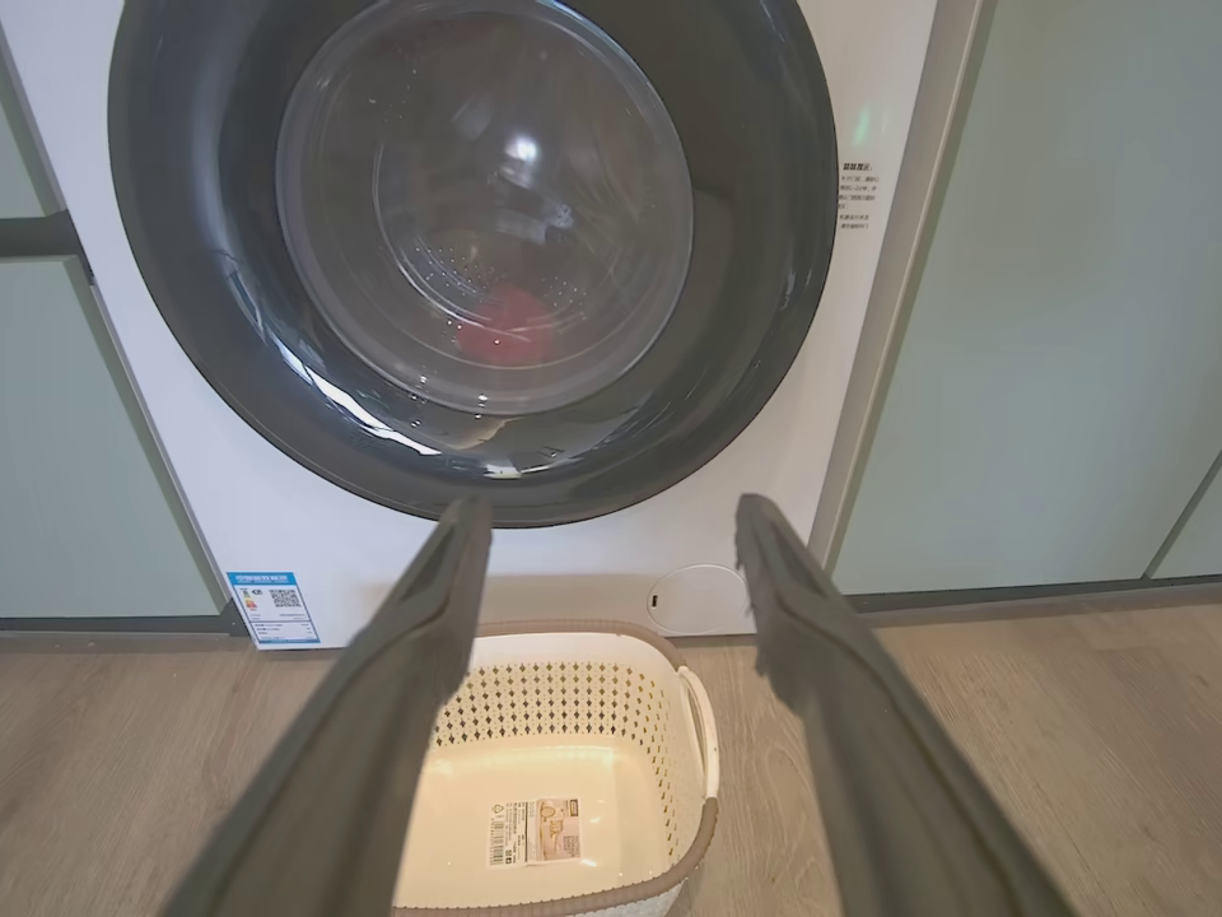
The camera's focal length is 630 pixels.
In reality, the clothes at [508, 324] is seven centimetres wide.
From the lens, the clothes at [508, 324] is about fifty-one centimetres away.
